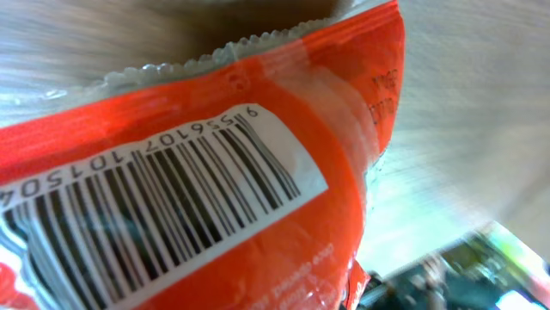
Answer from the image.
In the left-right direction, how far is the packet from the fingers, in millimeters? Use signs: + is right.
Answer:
-17
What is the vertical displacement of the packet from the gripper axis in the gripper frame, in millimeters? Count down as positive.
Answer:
-43
